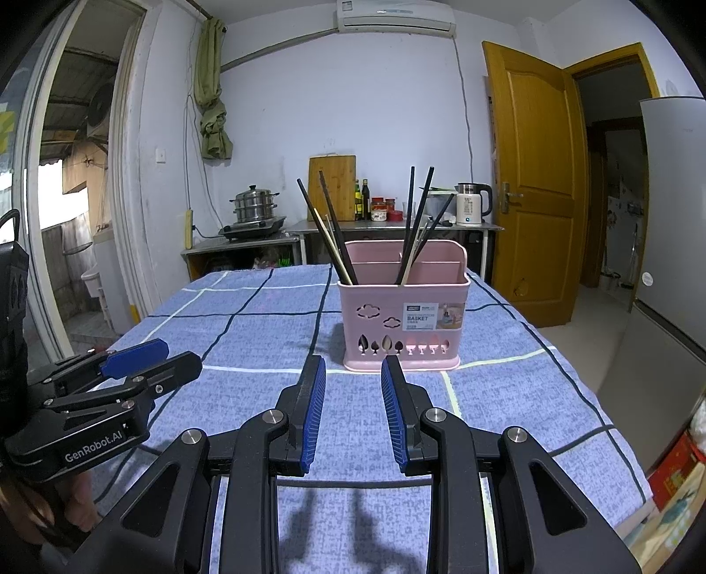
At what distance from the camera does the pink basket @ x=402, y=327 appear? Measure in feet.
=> 1.0
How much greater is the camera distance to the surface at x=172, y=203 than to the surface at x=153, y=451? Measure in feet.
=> 3.4
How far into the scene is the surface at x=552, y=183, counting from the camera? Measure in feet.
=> 4.1
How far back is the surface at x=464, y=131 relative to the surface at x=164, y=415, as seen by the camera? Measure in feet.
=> 4.1
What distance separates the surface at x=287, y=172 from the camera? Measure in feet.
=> 5.4
